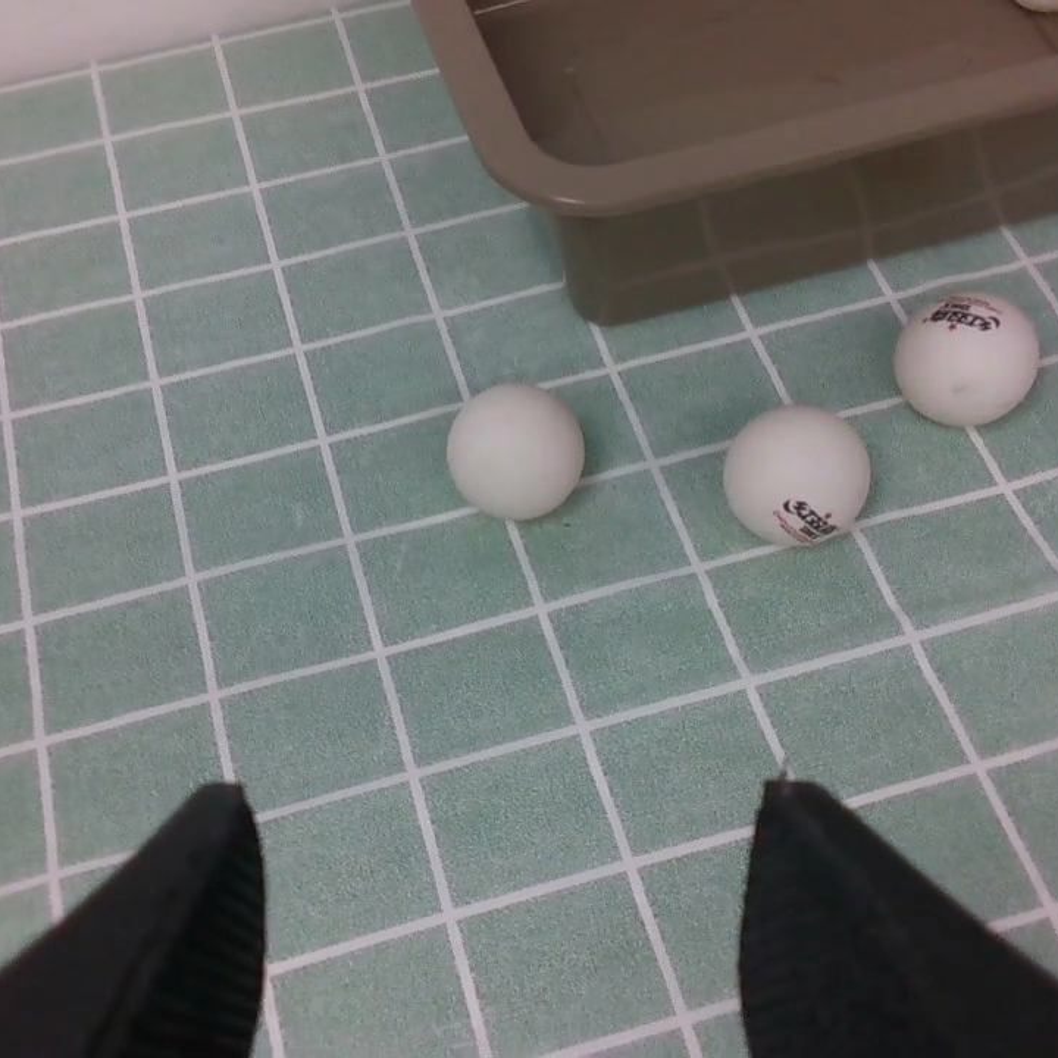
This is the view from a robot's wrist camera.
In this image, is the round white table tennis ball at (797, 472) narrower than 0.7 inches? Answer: no
